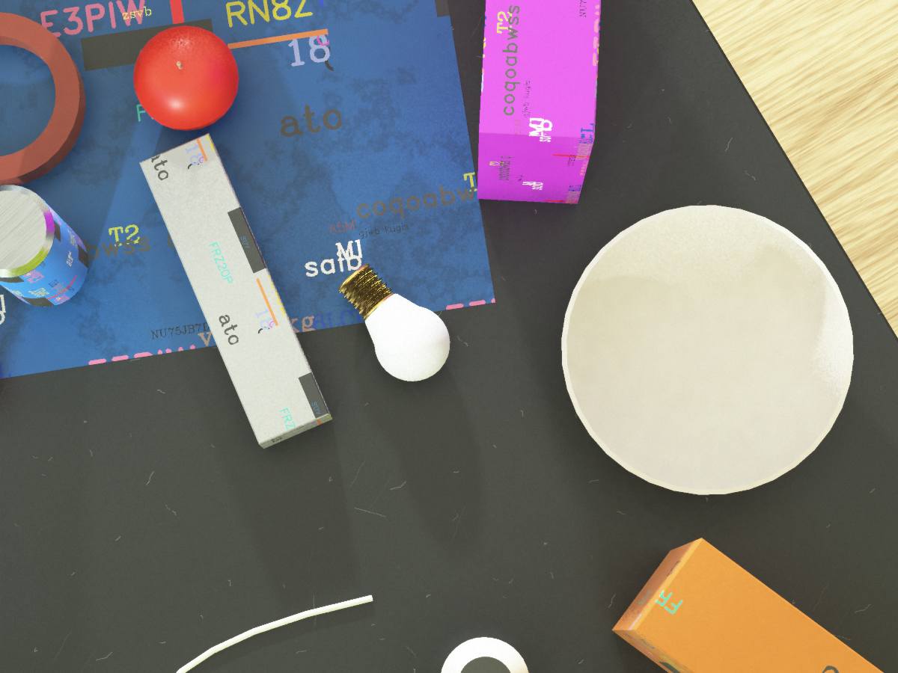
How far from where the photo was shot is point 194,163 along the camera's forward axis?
58.69 inches

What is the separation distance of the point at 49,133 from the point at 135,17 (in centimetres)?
9.5

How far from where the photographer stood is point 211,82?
1479 millimetres

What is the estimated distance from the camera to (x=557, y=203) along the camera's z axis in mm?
1523

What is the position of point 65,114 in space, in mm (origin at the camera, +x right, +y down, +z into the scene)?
(-234, -136, 1507)

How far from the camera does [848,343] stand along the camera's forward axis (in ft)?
4.784

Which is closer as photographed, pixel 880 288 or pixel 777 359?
pixel 777 359

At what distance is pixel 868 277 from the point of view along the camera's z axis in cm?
245.8

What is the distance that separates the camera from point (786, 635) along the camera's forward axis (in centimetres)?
129.1

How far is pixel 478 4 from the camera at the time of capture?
1539mm

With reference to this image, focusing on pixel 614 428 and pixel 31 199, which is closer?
pixel 31 199

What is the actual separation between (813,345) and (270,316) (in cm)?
32.8

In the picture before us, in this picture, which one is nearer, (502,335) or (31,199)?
(31,199)

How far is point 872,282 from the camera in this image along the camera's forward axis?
2.458 meters

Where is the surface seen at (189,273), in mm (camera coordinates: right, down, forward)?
(-156, -38, 1483)

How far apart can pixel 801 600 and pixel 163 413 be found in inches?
15.93

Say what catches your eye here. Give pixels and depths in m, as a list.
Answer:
- box [236, 291]: 1.481 m
- bulb [398, 327]: 1.471 m

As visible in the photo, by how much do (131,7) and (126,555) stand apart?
34.1 cm
